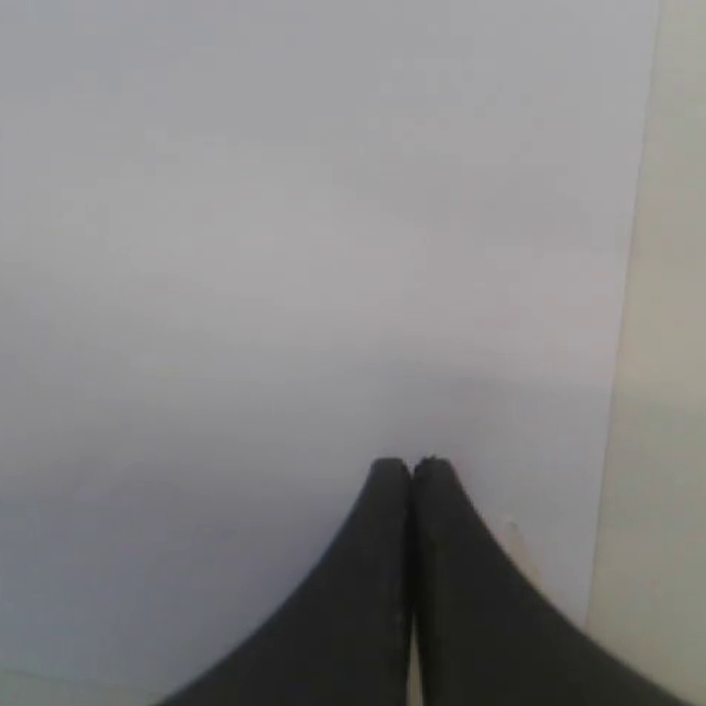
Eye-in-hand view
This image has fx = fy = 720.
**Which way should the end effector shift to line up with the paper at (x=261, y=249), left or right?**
left

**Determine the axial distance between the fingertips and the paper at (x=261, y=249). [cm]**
4.3 centimeters

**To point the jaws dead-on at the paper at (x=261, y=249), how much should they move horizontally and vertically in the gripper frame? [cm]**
left 3.1 centimeters and up 3.4 centimeters

